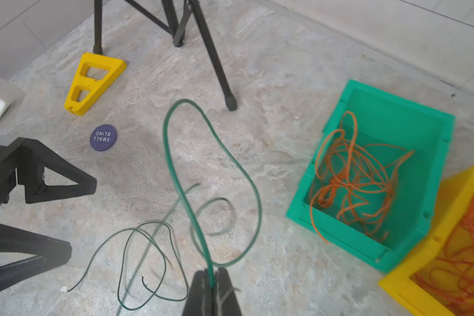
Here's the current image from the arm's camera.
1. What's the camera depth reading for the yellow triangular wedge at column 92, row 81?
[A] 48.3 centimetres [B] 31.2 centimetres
[A]
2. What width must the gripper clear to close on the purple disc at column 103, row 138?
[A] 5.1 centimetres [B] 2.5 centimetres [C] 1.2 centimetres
[A]
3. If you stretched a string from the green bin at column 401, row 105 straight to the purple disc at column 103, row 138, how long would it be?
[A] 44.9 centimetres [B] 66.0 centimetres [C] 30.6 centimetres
[A]
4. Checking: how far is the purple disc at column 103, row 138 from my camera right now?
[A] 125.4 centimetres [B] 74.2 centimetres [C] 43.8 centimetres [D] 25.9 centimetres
[C]
